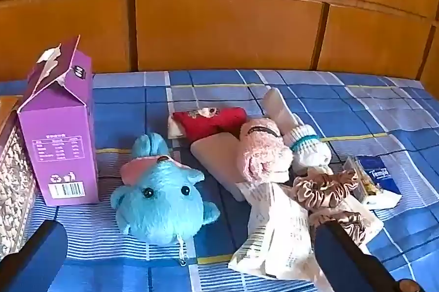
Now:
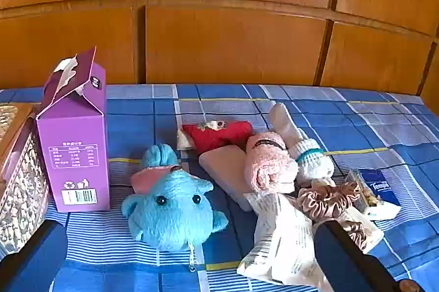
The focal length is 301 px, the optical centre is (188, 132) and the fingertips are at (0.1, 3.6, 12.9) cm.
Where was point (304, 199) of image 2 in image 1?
[299, 188]
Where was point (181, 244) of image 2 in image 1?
[169, 238]
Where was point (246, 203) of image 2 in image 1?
[239, 193]
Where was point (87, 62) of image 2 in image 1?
[69, 51]
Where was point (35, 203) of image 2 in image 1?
[20, 199]
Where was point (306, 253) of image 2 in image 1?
[302, 245]
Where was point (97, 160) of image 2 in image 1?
[82, 152]
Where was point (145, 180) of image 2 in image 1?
[134, 171]
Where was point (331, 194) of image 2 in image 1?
[328, 183]
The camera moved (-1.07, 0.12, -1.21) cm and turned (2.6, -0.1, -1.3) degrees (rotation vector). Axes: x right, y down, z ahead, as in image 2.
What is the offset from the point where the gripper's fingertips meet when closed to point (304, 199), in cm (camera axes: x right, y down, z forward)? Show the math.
Match in image 1: (299, 188)
Lens distortion: too large to triangulate
Depth: about 27.4 cm
Right of the camera: about 11.3 cm
Down from the camera: about 6.5 cm
From the fingertips = (right, down, depth) - fingertips = (11.3, 6.5, 27.4) - (0.1, 3.6, 12.9) = (11.2, 2.9, 14.5) cm
If I closed now, would that point be between the fingertips? no
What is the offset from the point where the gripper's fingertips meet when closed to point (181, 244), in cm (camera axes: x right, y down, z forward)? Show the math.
Match in image 1: (169, 238)
Lens distortion: small
Without the rotation = (169, 238) rotated by (-2.6, 0.1, 1.3) degrees = (167, 253)
Disparity in x = 167 - 181 = -14 px
Pixels from centre = 167 - 188 = -21 px
Depth = (focal length * move right - pixels from centre * move ahead) / disparity = (301 * (-1.07) - (-21) * (-1.21)) / (-14) = (-322.07 - 25.41) / (-14) = -347.48 / (-14) = 24.8 cm
Right of the camera: about -0.7 cm
Down from the camera: about 9.7 cm
From the fingertips = (right, down, depth) - fingertips = (-0.7, 9.7, 24.8) - (0.1, 3.6, 12.9) = (-0.8, 6.1, 11.9) cm
If I closed now, would that point be between the fingertips? no
